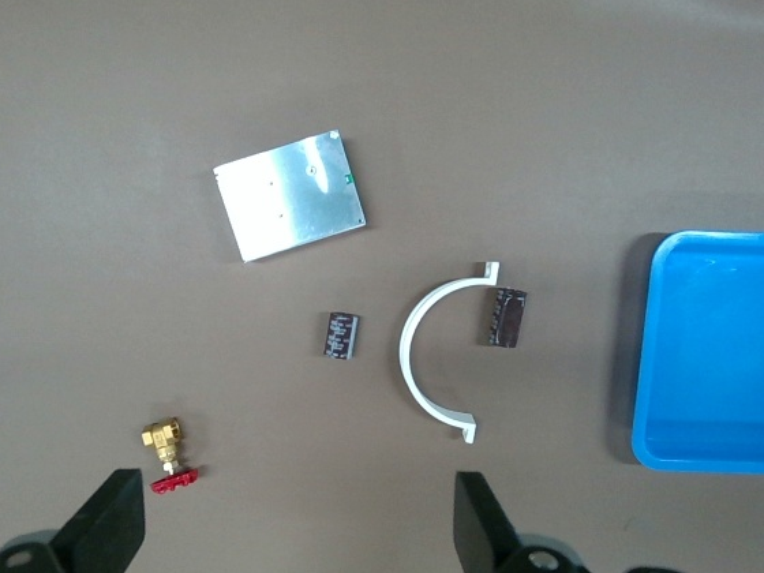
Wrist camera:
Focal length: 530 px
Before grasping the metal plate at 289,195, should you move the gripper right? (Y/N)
N

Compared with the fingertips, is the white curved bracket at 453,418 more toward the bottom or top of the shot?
top

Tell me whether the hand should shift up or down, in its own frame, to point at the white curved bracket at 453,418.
down

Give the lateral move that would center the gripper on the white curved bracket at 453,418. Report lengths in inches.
5.6 to the right

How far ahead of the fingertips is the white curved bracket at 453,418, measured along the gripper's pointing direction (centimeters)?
40.3

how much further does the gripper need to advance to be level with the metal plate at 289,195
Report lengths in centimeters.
37.8

